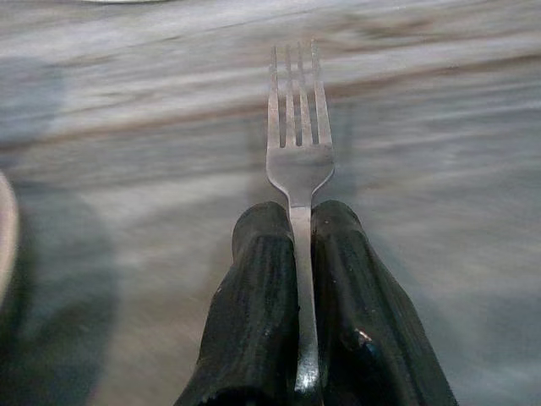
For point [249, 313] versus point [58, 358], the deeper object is point [58, 358].
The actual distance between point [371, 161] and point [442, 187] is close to 2.4 cm.
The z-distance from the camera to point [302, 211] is 10.8 cm.
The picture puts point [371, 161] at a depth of 11.8 cm.
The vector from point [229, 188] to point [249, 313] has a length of 6.2 cm.
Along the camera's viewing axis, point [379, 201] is 10.8 cm out.
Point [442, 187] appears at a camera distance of 11.0 cm.
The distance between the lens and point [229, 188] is 11.7 cm.
